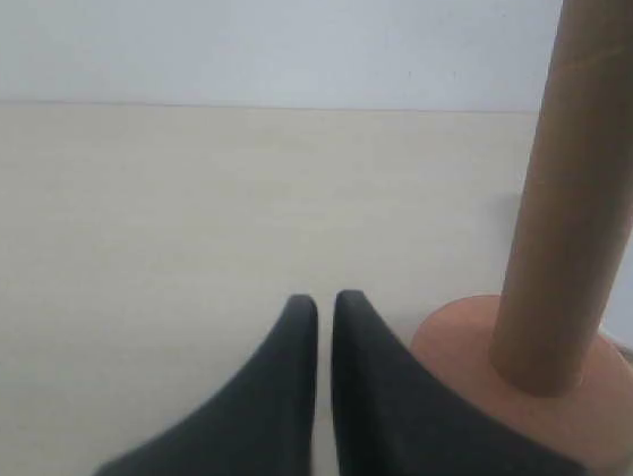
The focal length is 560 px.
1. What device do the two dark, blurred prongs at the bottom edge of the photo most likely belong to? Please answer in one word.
Gripper
2. Which is further into the scene, pixel 142,387 or pixel 37,160?
pixel 37,160
3. Find the distance between pixel 101,441 and the camera. [mm] Roughly is fine.
306mm
4. Measure how far the tube located at 583,179 and pixel 37,160 are from each other. [mm] Roughly is fine.
511mm
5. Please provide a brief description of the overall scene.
A plain beige surface fills most of the view, with a pale background beyond its far edge. On the right stands a tall brown cylinder with a flat, round, reddish-brown base, with something pale partly hidden behind it. Two dark, blurred gripper fingers extend into view from the bottom.
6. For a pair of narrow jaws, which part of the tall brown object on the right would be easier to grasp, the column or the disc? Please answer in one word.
Column
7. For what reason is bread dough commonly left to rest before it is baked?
To let it rise
8. how far past the tube located at 583,179 is pixel 220,149, depth-wise
[mm] Roughly is fine.
351mm
